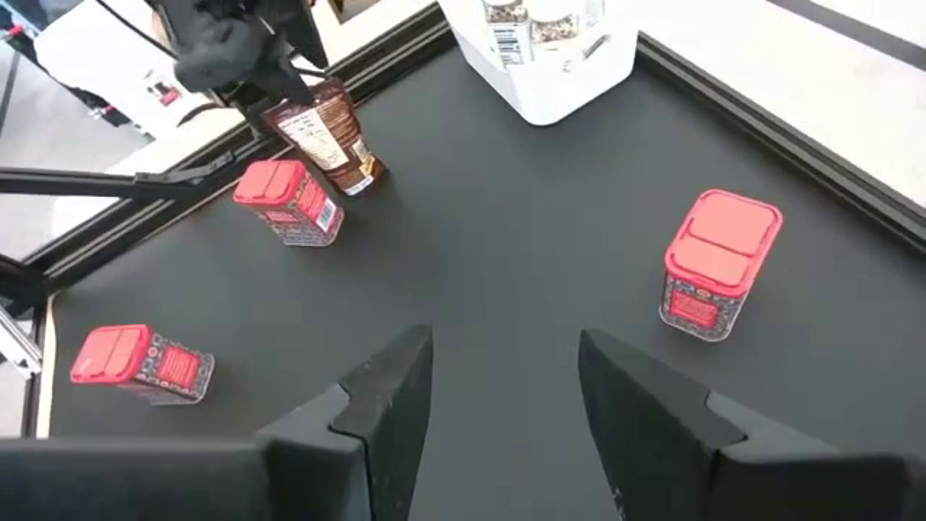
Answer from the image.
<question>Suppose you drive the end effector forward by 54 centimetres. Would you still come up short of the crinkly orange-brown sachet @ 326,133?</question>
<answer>No</answer>
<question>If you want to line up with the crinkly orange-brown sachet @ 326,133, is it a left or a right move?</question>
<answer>Left</answer>
